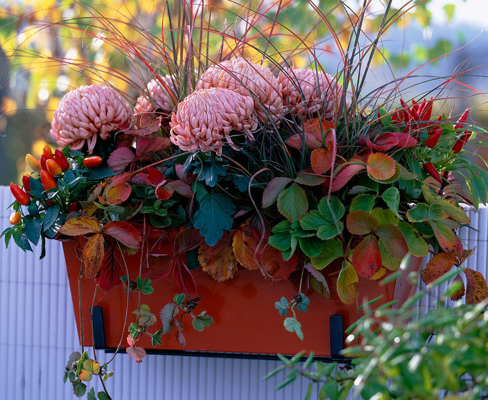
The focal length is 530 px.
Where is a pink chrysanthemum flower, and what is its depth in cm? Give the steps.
Pixel: (247, 84)
Edge pixels: (210, 67), (283, 104)
Apparent span = √((283 − 210)² + (104 − 67)²) = 82 px
Actual span ≈ 13.9 cm
Distance from the camera = focal length × actual span / apparent span = 530 × 13.9 / 82 = 89.8 cm
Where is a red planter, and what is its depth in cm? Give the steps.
Pixel: (226, 310)
Edge pixels: (72, 300), (404, 297)
Apparent span = √((404 − 72)² + (300 − 297)²) = 332 px
Actual span ≈ 54.9 cm
Distance from the camera = focal length × actual span / apparent span = 530 × 54.9 / 332 = 87.6 cm
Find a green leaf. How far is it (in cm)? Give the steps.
Pixel: (214, 215)
Edge pixels: (208, 244), (218, 193)
Apparent span = √((218 − 208)² + (244 − 193)²) = 52 px
Actual span ≈ 8.1 cm
Distance from the camera = focal length × actual span / apparent span = 530 × 8.1 / 52 = 82.6 cm
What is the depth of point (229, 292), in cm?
87.4
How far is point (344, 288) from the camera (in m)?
0.783
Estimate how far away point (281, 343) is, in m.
0.868
